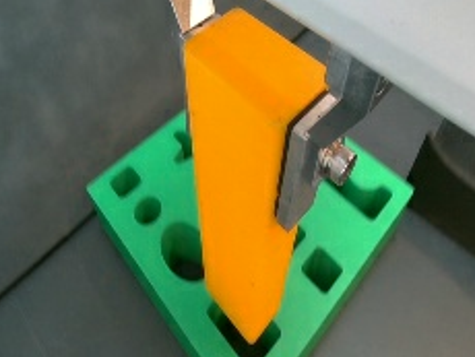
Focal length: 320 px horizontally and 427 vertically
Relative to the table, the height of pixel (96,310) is 0.0 inches.
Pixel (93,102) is 2.5 inches above the table.
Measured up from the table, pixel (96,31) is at 4.0 inches.
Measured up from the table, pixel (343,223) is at 1.9 inches.
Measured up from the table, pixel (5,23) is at 5.2 inches.
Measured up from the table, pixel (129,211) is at 1.9 inches.
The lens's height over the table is 11.2 inches.
